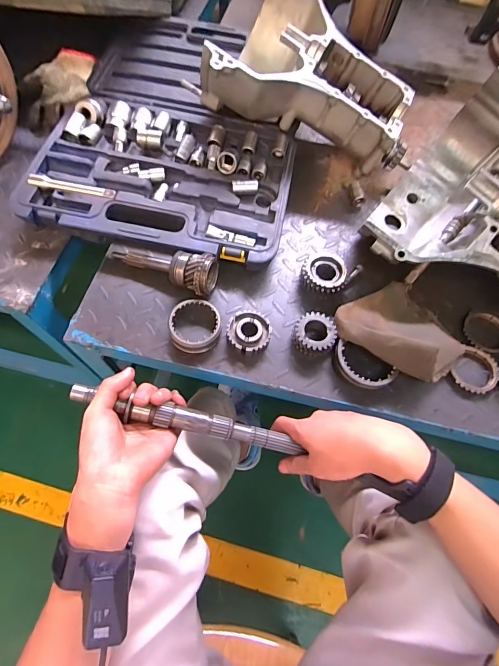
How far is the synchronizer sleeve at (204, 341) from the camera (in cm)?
45.8
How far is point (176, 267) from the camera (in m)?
0.456
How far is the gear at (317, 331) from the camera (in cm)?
46.2
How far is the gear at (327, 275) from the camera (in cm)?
50.2
